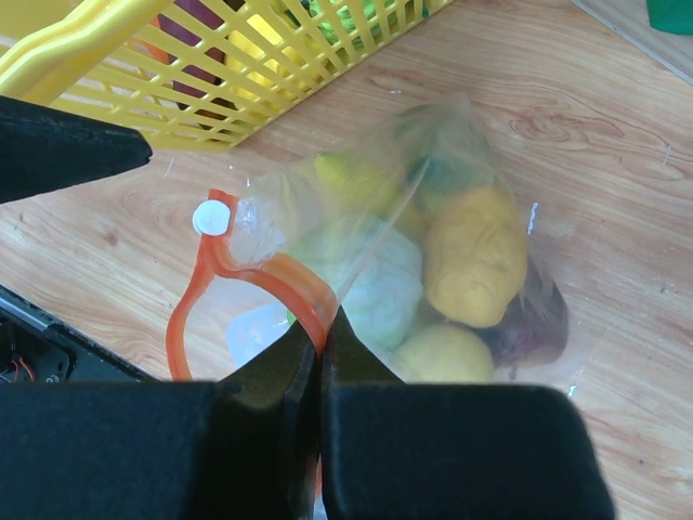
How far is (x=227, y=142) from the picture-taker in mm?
381

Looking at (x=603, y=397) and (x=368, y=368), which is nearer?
(x=368, y=368)

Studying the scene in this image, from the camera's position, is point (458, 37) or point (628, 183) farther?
point (458, 37)

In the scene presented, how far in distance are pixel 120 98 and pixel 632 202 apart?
359mm

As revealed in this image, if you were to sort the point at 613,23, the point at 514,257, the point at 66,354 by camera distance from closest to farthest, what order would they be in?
the point at 514,257 < the point at 613,23 < the point at 66,354

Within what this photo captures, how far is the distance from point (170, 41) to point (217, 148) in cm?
17.7

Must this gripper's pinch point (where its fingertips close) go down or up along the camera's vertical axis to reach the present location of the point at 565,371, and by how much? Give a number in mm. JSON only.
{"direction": "down", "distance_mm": 73}

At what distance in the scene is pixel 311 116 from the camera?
38.4 cm

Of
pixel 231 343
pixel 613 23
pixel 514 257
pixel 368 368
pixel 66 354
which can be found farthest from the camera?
pixel 66 354

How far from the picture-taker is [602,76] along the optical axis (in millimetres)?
320

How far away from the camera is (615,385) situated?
32.9 centimetres

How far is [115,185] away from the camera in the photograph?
17.59 inches

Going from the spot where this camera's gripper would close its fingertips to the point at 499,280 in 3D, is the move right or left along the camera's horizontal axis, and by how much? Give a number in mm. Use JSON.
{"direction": "right", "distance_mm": 109}

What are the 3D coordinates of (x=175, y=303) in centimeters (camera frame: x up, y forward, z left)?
(-4.8, 43.3, 17.3)

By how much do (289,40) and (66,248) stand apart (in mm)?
367

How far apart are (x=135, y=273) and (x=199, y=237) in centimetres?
8.8

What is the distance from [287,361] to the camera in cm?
9.1

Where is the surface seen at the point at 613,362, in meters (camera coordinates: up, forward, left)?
(-0.083, 0.328, -0.213)

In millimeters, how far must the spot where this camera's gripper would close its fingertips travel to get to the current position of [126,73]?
167

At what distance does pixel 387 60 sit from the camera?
1.193 ft

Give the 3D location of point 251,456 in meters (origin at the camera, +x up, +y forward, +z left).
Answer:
(-0.023, 0.048, 0.010)

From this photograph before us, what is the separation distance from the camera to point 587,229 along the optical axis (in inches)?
12.94

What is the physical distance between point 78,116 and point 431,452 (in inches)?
5.52

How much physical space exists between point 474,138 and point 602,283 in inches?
6.01

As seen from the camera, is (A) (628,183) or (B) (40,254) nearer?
(A) (628,183)

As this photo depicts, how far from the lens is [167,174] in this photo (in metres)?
0.43

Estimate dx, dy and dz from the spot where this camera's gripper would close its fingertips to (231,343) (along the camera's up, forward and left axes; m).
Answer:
(-0.065, 0.260, 0.103)
